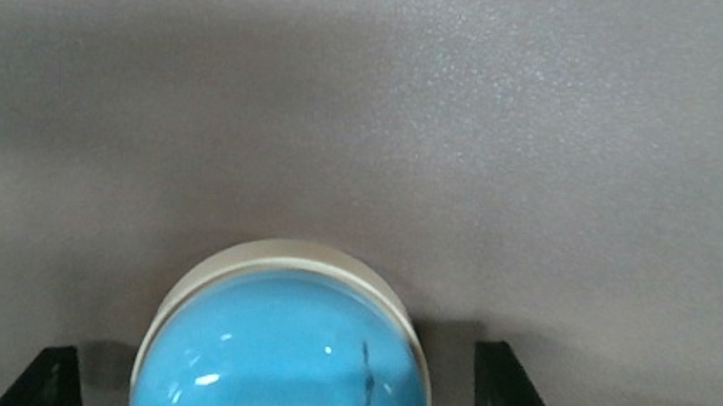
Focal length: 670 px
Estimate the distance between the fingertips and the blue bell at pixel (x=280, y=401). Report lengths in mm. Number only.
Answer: 46
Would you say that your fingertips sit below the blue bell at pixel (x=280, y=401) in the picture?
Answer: no
